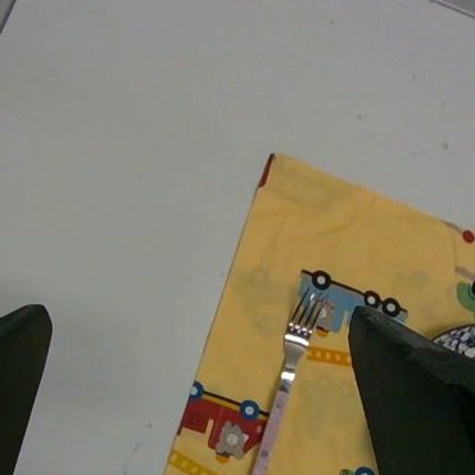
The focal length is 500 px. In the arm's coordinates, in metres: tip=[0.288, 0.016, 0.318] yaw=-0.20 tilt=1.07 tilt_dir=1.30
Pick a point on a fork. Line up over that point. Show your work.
Fork: pixel (306, 315)
Spot straight below the gripper: (165, 340)
Error right in the image ~ 0.134 m
Error up in the image ~ 0.024 m
Image right, in the arm's axes = (cos(yaw), sin(yaw)) = (cos(-0.20), sin(-0.20)) = (0.980, -0.199)
Image up, in the arm's axes = (-sin(yaw), cos(yaw)) = (0.199, 0.980)
Move = error right * image right + error up * image up = 0.134 * (0.980, -0.199) + 0.024 * (0.199, 0.980) = (0.136, -0.003) m
Target = tip + move = (0.288, 0.016) + (0.136, -0.003) = (0.424, 0.013) m
Distance to move = sqrt(0.136**2 + (-0.003)**2) = 0.136 m
Lined up before moving (within 0.02 m)? 0.136 >= 0.02, so no
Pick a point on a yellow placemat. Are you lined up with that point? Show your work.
Yellow placemat: pixel (320, 229)
Spot straight below the gripper: (165, 340)
Error right in the image ~ 0.151 m
Error up in the image ~ 0.108 m
Image right, in the arm's axes = (cos(yaw), sin(yaw)) = (cos(-0.20), sin(-0.20)) = (0.980, -0.199)
Image up, in the arm's axes = (-sin(yaw), cos(yaw)) = (0.199, 0.980)
Move = error right * image right + error up * image up = 0.151 * (0.980, -0.199) + 0.108 * (0.199, 0.980) = (0.169, 0.076) m
Target = tip + move = (0.288, 0.016) + (0.169, 0.076) = (0.457, 0.092) m
Distance to move = sqrt(0.169**2 + 0.076**2) = 0.185 m
Lined up (within 0.02 m)? 0.185 >= 0.02, so no
